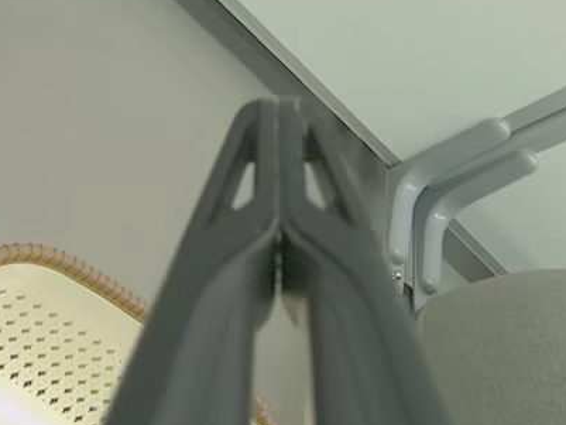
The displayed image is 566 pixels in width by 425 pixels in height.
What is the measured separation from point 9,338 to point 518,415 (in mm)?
434

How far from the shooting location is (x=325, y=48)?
0.866 metres

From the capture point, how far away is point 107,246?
0.664m

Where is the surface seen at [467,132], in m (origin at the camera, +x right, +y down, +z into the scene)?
(0.246, -0.109, 0.927)

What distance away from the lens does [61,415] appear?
554 mm

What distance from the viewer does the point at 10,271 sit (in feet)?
1.427

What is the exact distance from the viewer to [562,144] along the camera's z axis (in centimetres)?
92.3

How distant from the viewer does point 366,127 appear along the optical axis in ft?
3.139

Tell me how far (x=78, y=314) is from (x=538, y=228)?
0.764 m

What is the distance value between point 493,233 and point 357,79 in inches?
13.56

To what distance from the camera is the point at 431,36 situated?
82.7 centimetres

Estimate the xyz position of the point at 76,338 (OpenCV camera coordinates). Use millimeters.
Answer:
(-145, 86, 498)

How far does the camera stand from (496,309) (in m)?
0.744

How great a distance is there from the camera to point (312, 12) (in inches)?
32.50

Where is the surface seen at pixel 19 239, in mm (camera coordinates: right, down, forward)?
(-228, 22, 598)
